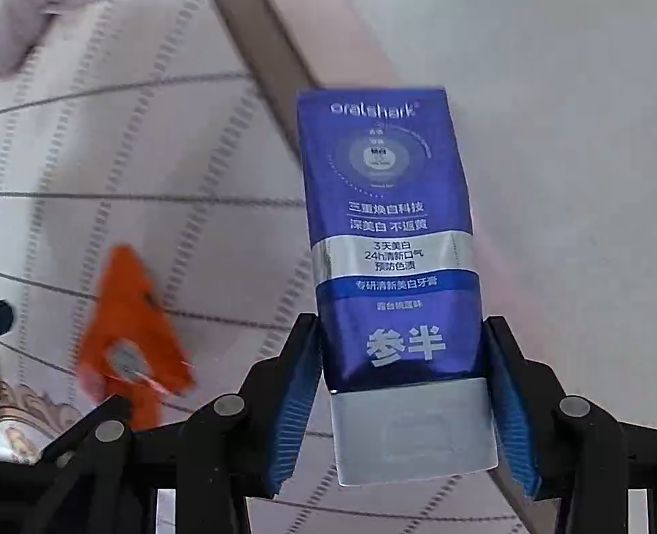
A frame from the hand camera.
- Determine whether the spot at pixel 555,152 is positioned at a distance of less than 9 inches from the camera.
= yes
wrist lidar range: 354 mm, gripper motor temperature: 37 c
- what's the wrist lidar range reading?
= the wrist lidar range reads 354 mm.
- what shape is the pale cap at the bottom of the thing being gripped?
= roughly rectangular, with rounded corners
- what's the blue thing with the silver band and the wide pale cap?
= it's a tube of oralshark toothpaste.
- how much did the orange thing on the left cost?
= can't tell from a photo
